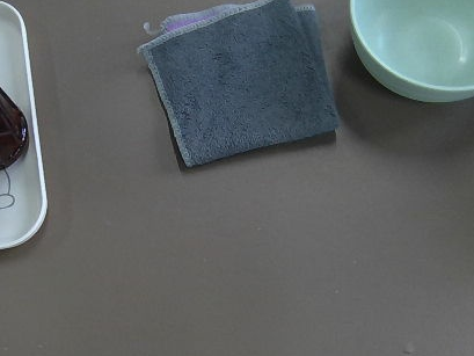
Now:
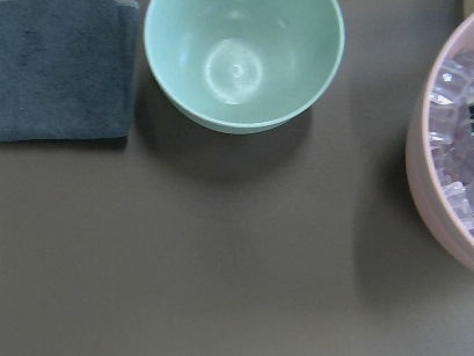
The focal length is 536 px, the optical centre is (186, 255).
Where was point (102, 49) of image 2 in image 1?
[294, 53]
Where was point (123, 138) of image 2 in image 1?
[333, 131]
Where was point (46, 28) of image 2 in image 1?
[236, 46]
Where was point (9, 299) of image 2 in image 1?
[261, 305]
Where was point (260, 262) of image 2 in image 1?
out of view
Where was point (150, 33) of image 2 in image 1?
[358, 22]
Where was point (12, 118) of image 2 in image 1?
[225, 135]
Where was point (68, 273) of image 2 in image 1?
[312, 269]
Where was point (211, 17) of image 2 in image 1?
[396, 0]
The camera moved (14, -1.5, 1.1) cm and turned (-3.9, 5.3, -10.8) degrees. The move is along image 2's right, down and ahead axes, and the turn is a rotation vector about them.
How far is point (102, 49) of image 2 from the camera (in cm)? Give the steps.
In image 1: (294, 53)
Lens distortion: small
With the camera's turn undone = (294, 53) rotated by (3.9, -5.3, 10.8) degrees = (285, 34)
Shift in x = 285 − 102 = 183 px
Pixels from centre = 285 − 186 = 99 px
Depth = (focal length × move right − pixels from centre × move ahead) ÷ shift = (536 × 14 − 99 × 1.1) ÷ 183 = (7504 − 108.9) ÷ 183 = 7395.1 ÷ 183 = 40.4 cm
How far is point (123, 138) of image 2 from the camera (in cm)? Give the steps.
In image 1: (333, 131)
Lens distortion: small
With the camera's turn undone = (333, 131) rotated by (3.9, -5.3, 10.8) degrees = (307, 121)
Shift in x = 307 − 123 = 184 px
Pixels from centre = 307 − 186 = 121 px
Depth = (focal length × move right − pixels from centre × move ahead) ÷ shift = (536 × 14 − 121 × 1.1) ÷ 184 = (7504 − 133.1) ÷ 184 = 7370.9 ÷ 184 = 40.1 cm
